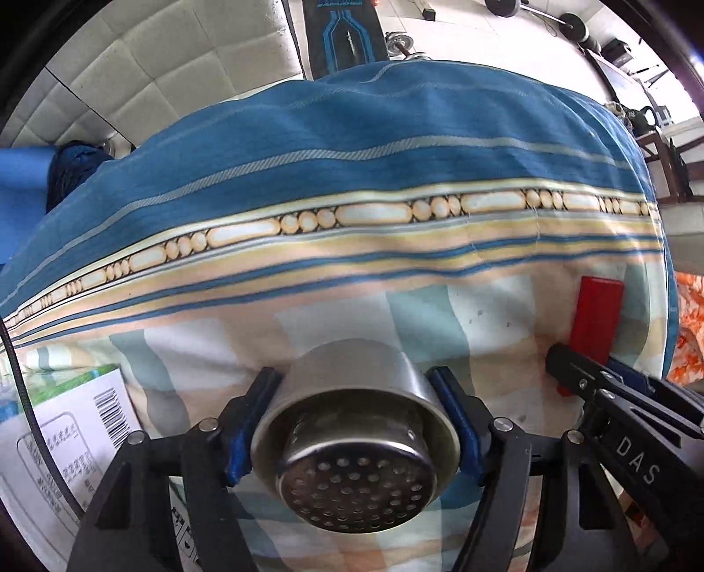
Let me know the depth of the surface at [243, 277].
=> 9.9 cm.
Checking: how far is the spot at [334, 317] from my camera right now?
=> 10.3 cm.
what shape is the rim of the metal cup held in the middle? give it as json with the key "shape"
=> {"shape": "round"}
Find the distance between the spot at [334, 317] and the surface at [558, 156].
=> 12.8 cm.
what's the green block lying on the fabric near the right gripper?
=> it's red, not green
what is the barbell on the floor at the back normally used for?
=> lifting weights for exercise
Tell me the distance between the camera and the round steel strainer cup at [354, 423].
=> 6.6 cm.
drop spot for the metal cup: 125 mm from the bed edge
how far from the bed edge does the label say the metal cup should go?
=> 125 mm
